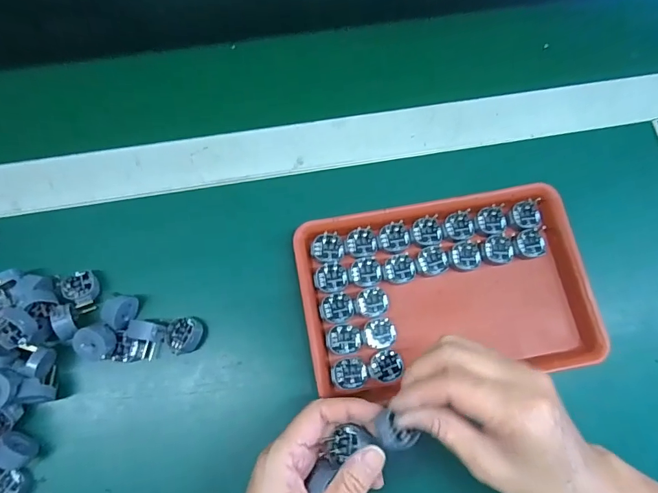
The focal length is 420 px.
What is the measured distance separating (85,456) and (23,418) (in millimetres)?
55

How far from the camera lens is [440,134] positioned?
0.405 meters

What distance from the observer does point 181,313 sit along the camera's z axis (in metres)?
0.463

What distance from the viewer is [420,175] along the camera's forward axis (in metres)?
0.518

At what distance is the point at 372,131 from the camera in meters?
0.403

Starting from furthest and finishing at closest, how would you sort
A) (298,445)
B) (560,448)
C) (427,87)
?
(427,87), (298,445), (560,448)

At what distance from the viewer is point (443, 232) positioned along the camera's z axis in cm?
37.1

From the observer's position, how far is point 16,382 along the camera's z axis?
1.015ft

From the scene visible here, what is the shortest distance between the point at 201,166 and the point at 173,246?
4.87 inches

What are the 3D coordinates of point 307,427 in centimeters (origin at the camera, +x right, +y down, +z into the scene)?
(-1.4, 11.7, 27.0)

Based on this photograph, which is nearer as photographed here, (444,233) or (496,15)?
(444,233)

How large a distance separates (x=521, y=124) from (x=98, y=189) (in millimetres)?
414

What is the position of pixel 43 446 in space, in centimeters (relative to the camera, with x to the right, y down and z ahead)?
(-22.3, 15.7, 32.7)

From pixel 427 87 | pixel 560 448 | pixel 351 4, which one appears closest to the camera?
pixel 560 448

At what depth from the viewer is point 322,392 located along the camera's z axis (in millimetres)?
328

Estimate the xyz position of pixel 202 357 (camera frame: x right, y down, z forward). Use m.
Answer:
(-0.105, 0.092, 0.347)

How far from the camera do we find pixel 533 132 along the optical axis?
16.26 inches

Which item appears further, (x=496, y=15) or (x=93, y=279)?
(x=496, y=15)

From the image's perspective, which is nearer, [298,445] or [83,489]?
[298,445]

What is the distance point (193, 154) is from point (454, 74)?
863mm

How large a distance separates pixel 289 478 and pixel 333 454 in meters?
0.046

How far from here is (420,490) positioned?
32.3 cm

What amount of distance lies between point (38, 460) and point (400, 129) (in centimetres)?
41.2
